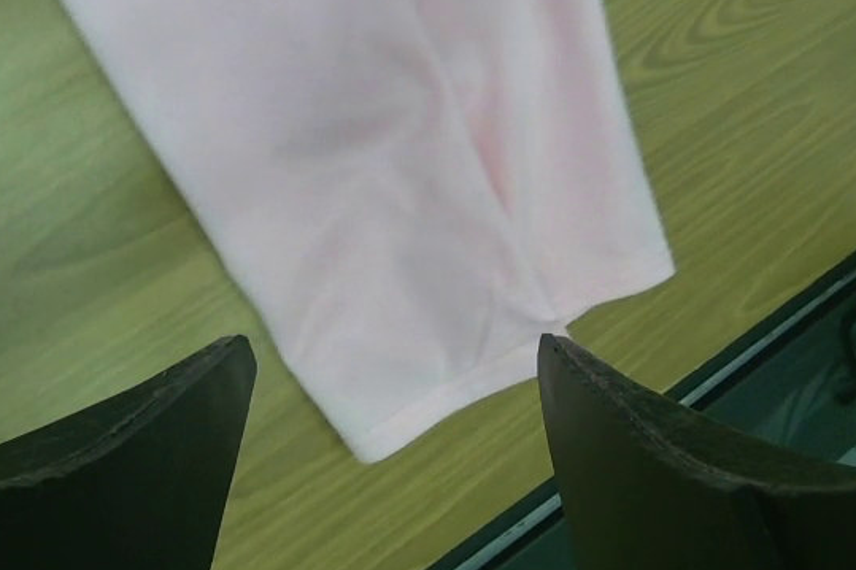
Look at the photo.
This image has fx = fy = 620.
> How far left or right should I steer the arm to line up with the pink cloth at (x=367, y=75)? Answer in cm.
left 1.6 centimetres
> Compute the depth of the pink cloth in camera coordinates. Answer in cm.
26.6 centimetres
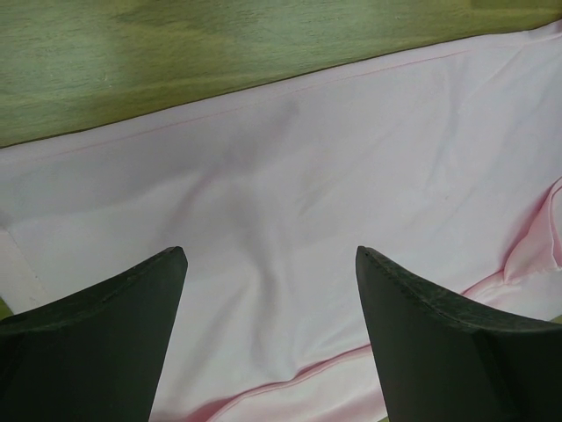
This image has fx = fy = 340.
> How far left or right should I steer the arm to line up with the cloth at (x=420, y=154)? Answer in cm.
right 10.0 centimetres
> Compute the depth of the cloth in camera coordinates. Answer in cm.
23.6 centimetres
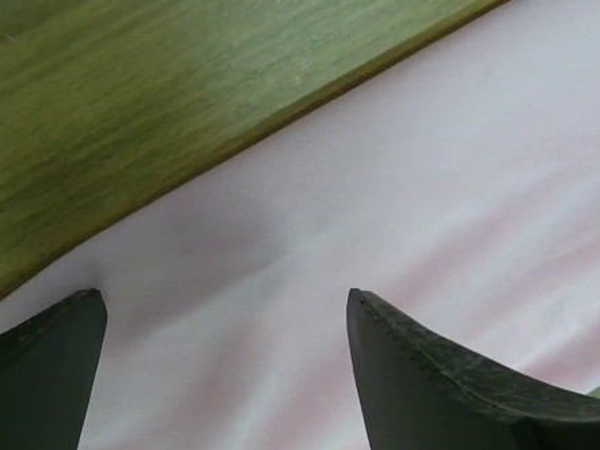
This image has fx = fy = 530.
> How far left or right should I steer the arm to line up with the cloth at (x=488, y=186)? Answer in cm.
right 9.0 centimetres
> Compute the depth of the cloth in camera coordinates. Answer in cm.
18.3 centimetres
